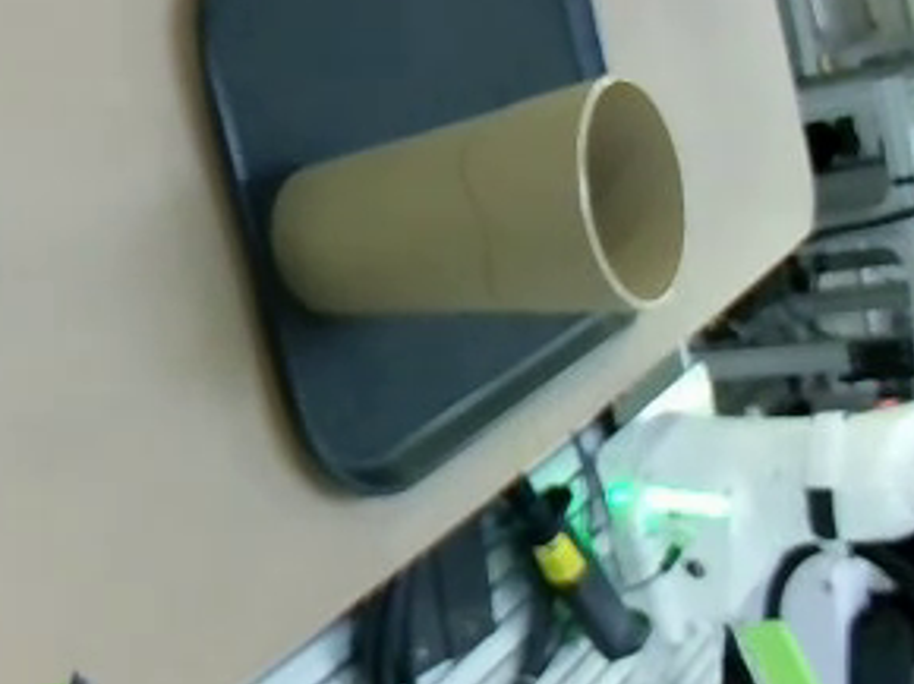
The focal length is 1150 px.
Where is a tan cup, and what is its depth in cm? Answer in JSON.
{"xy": [468, 209], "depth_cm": 40.8}
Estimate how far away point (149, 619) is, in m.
0.42
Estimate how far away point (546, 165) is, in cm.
38.4
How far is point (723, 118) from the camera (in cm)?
88.7
